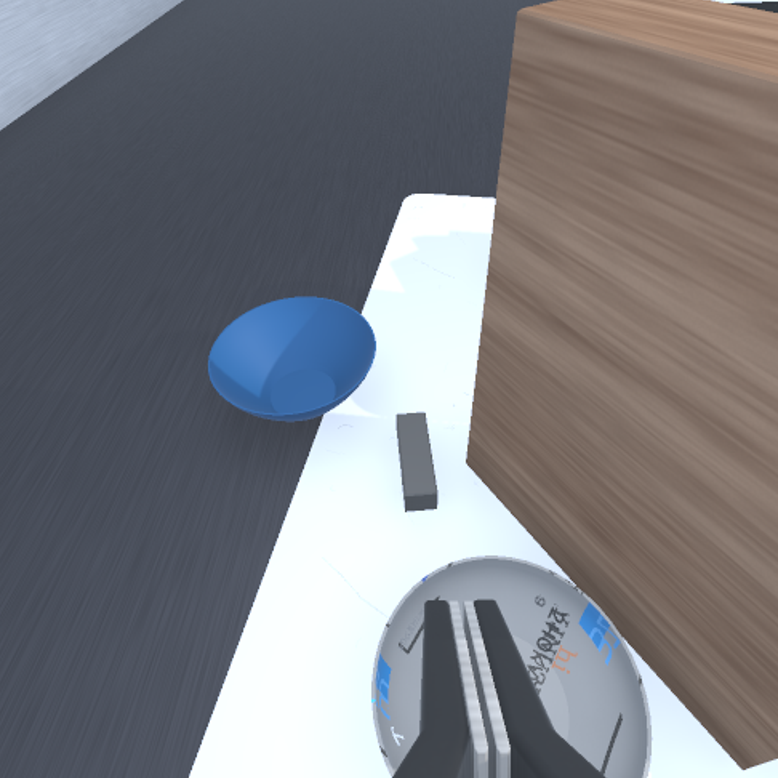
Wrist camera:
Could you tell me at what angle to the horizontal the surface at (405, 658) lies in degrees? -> 37°
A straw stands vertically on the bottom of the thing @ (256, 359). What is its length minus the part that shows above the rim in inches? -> 1.5 in
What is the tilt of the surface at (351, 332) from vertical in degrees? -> 32°
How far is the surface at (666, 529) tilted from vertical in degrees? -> 0°
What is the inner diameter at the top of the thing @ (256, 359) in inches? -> 3.6 in
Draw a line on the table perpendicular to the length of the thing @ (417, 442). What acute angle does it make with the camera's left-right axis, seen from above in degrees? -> 2°
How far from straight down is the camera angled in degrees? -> 41°
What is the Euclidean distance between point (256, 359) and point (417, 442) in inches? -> 4.6 in
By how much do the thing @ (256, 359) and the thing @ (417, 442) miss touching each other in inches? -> 1.0 in
